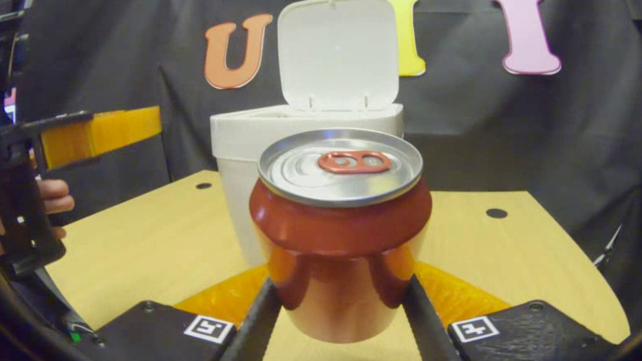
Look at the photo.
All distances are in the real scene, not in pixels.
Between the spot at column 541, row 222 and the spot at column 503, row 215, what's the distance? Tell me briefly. Approximately 4.0 in.
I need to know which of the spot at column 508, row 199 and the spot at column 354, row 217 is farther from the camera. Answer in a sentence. The more distant is the spot at column 508, row 199.
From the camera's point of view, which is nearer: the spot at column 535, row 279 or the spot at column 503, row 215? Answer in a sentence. It looks like the spot at column 535, row 279 is nearer.
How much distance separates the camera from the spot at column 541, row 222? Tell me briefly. Close to 17.5 in.
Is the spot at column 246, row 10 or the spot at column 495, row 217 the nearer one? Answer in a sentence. It's the spot at column 495, row 217.
